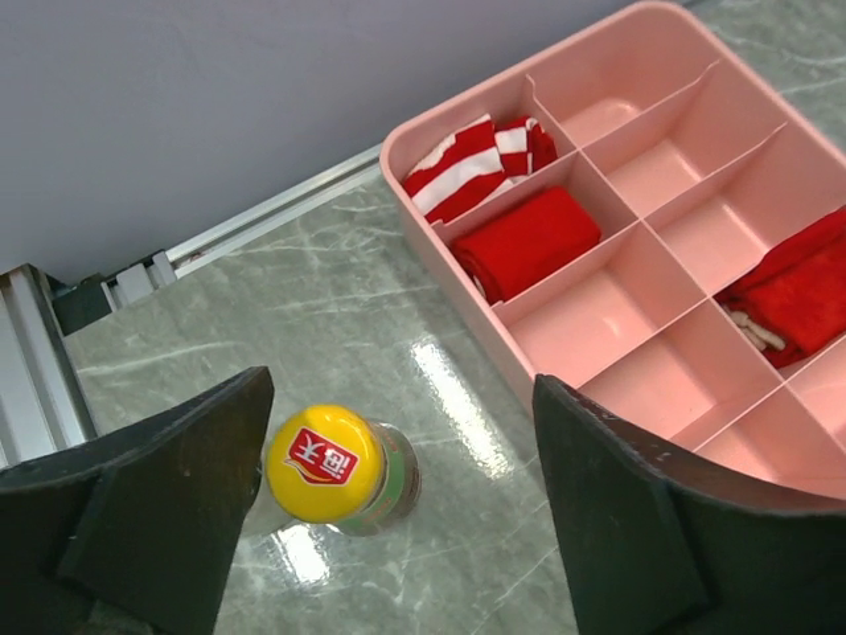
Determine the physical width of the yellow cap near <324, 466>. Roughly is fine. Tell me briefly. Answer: Around 3 cm across.
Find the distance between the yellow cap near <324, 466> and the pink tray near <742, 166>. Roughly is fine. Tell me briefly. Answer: Around 34 cm, point to point.
